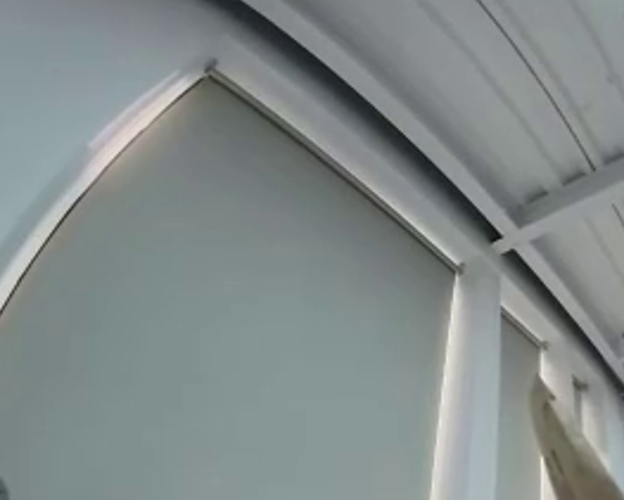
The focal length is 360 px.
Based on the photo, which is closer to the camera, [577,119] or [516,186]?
[577,119]

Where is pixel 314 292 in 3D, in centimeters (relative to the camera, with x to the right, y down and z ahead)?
(0.6, 15.8, 139.8)

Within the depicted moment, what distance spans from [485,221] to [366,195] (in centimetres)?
78.0

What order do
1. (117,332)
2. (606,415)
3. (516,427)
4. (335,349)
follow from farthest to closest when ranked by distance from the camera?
(606,415) → (516,427) → (335,349) → (117,332)

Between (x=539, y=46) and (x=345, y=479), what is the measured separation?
76.86 inches

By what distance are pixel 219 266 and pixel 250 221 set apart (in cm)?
22.7

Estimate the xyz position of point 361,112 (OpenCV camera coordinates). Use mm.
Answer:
(207, -661, 1782)

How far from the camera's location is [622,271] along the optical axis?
1899mm

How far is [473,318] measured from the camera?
5.397 ft

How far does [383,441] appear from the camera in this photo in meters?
1.210

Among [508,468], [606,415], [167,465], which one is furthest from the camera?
[606,415]

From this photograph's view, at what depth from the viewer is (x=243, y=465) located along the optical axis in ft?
3.127

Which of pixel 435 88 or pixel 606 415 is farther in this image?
pixel 606 415

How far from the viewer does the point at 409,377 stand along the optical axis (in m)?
1.426

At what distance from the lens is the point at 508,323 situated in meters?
2.070

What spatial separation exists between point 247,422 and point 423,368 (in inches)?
33.15

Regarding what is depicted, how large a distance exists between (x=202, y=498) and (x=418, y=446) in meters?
0.867

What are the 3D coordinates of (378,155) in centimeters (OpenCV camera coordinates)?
(28.3, -43.9, 169.5)

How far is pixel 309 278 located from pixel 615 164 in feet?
5.417

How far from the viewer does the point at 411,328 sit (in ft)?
5.184

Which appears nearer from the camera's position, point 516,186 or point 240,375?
point 240,375

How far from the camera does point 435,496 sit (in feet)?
3.794

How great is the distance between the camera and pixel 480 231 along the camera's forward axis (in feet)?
6.407
